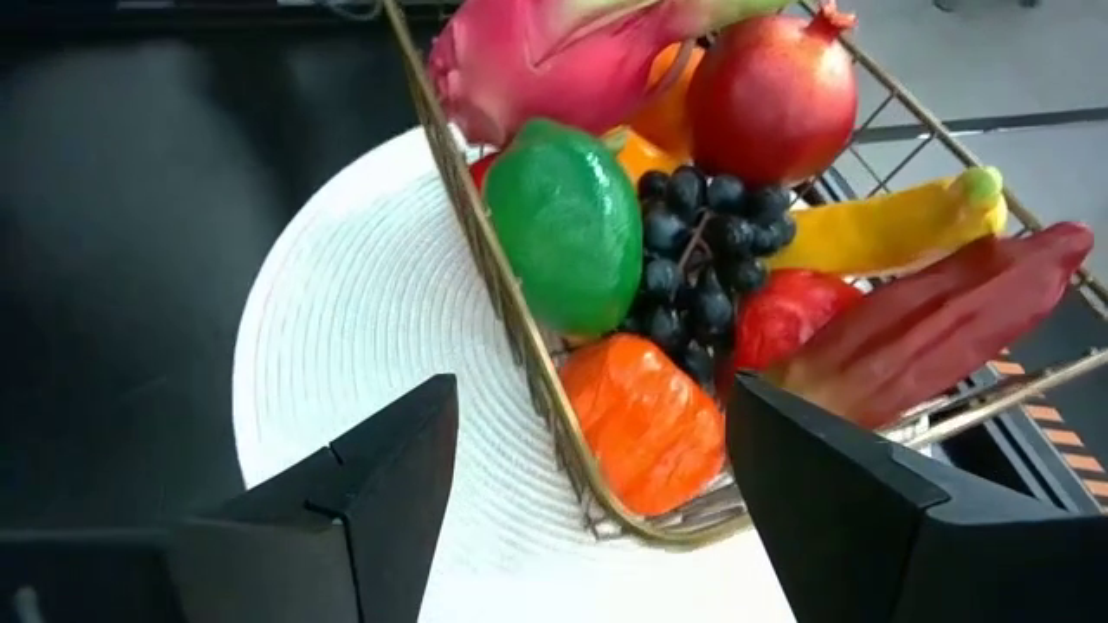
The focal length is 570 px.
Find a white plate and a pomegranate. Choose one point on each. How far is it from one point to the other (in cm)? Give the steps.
White plate: at (367, 317), depth ≈ 28.7 cm
Pomegranate: at (771, 89), depth ≈ 23.9 cm
Offset in the image plane ≈ 21.2 cm
Depth offset = 28.7 − 23.9 = 4.8 cm
Total distance = √(offset in the image plane² + depth offset²) = √(21.2² + 4.8²) = 21.7 cm
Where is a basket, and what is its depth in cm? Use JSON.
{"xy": [532, 346], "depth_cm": 15.8}
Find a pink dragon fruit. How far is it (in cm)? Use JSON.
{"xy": [547, 59], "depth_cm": 22.9}
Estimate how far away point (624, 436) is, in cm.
20.6
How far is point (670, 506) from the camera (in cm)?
22.1
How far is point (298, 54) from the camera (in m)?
0.389
